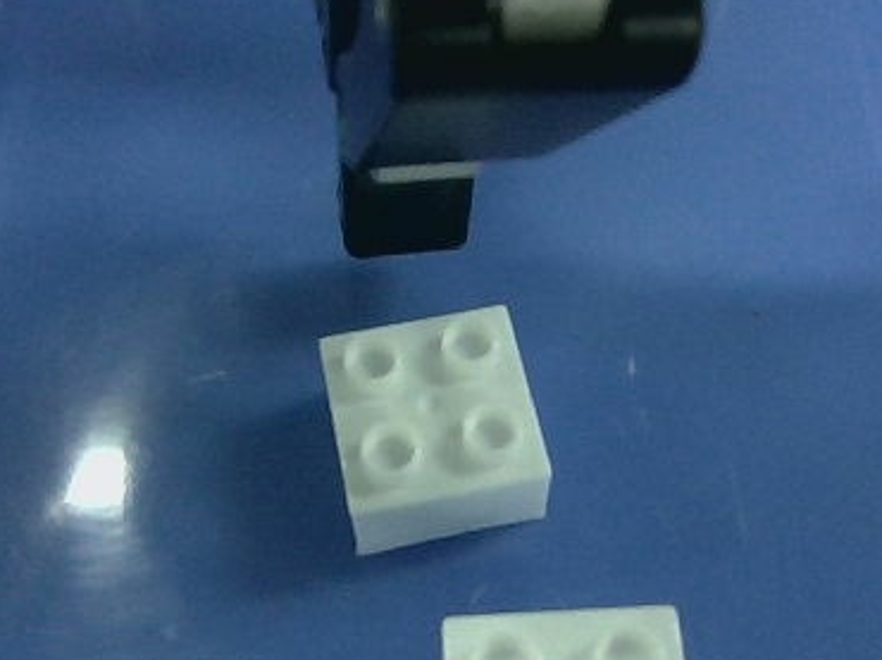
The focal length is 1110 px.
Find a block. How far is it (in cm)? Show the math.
Location: (439, 434)
Edges: (414, 323), (458, 533)
Size in pixels = sqrt((458 - 414)^2 + (533 - 323)^2) = 215 px
Real size: about 3.6 cm
Depth = focal length * real size / size in pixels = 1110 * 3.6 / 215 = 18.6 cm
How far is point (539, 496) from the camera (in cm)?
18.2
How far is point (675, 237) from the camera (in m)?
0.219
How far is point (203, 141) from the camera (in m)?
0.225
